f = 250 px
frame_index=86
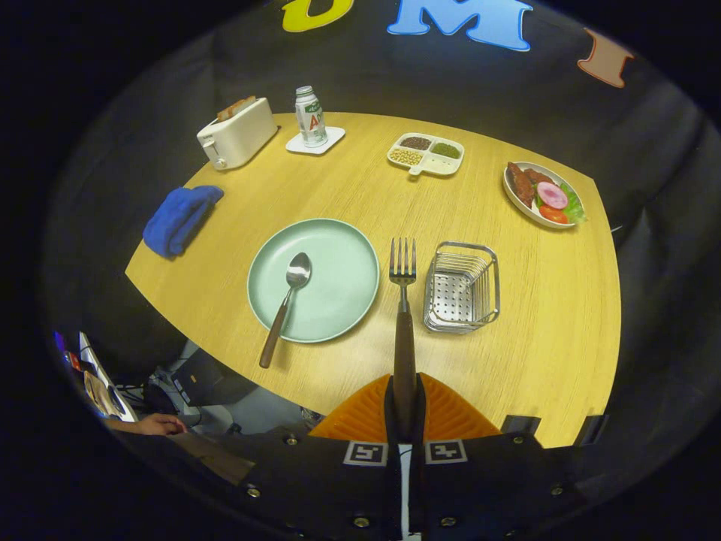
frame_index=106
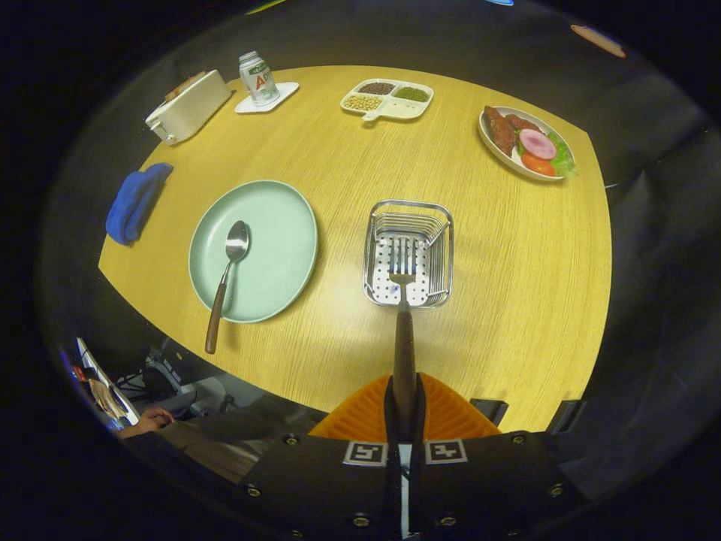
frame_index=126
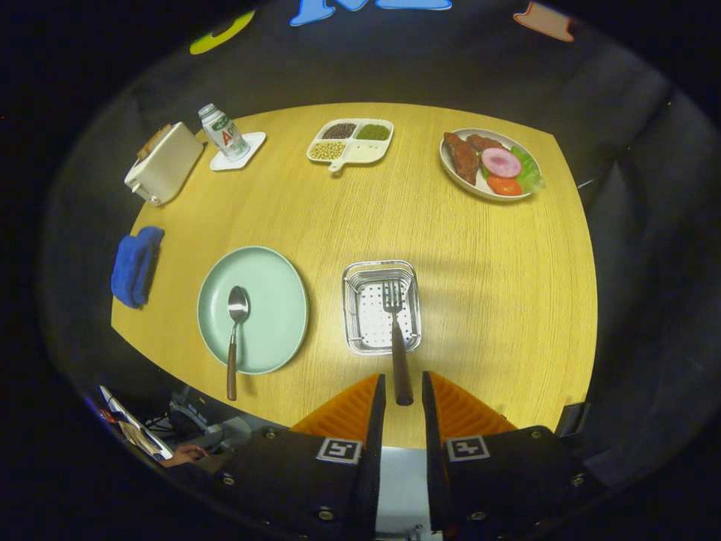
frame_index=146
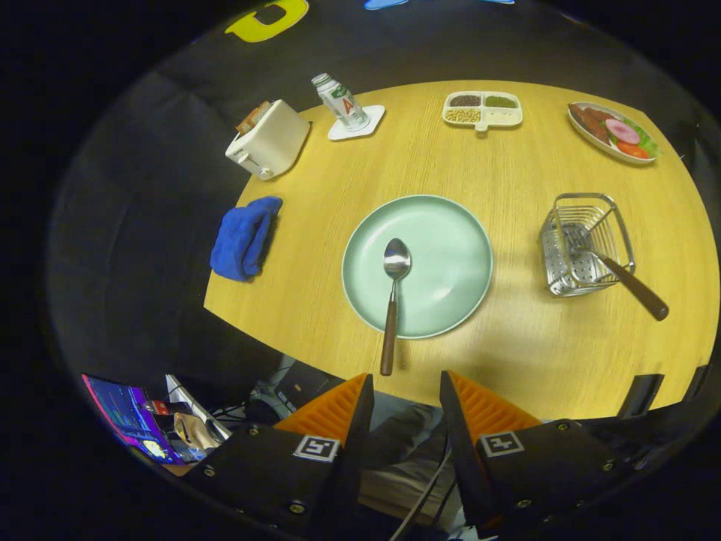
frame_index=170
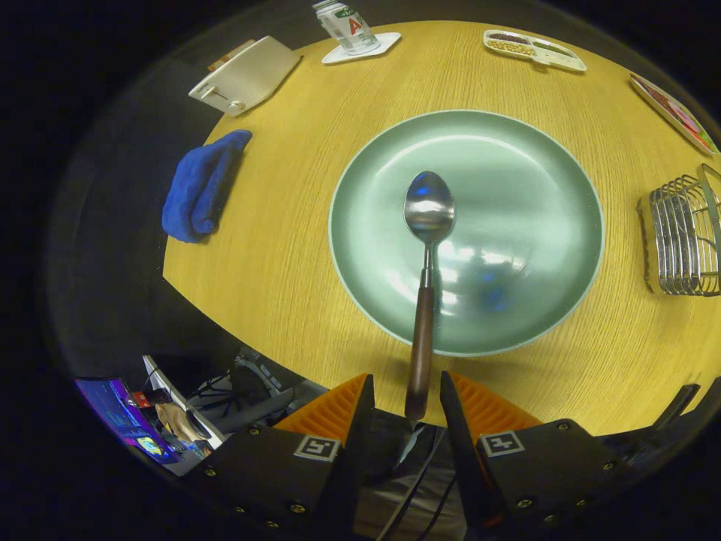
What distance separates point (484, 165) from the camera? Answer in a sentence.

I'd estimate 16.2 centimetres.

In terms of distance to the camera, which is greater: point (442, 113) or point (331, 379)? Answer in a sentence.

It would be point (331, 379).

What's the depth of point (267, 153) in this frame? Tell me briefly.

Looks like 29.1 centimetres.

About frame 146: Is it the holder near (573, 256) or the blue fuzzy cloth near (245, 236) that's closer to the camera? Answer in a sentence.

The holder sits closer.

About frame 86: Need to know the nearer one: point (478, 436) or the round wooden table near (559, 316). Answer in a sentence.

The closer one is point (478, 436).

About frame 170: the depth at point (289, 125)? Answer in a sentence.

It's roughly 27.9 centimetres from the lens.

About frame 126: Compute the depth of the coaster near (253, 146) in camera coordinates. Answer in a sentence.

Its depth is about 46.5 centimetres.

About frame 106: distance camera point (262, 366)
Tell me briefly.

28.7 centimetres.

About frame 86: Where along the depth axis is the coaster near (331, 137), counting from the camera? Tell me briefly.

About 53.9 centimetres from the camera.

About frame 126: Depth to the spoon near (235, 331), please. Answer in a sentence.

I'd estimate 32.7 centimetres.

